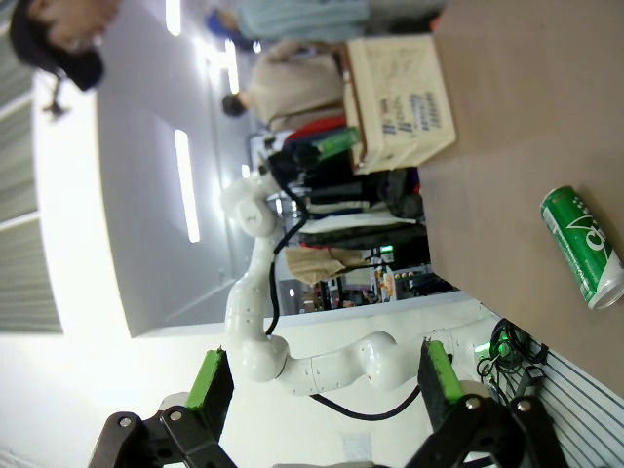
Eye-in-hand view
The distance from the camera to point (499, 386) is 2.6 feet.
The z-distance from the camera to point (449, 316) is 5.2 feet.
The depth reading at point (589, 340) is 1.0 feet.
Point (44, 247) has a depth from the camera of 6.1 feet.
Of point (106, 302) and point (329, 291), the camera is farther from point (329, 291).
